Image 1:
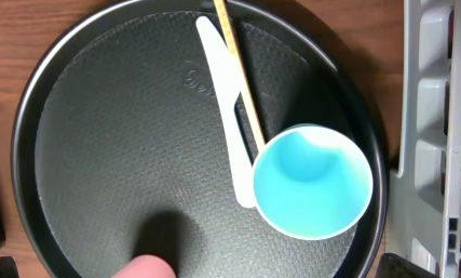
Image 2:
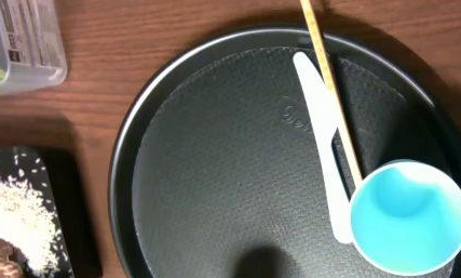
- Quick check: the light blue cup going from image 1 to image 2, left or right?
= right
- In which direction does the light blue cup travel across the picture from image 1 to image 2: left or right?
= right
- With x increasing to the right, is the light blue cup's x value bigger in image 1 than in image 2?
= no
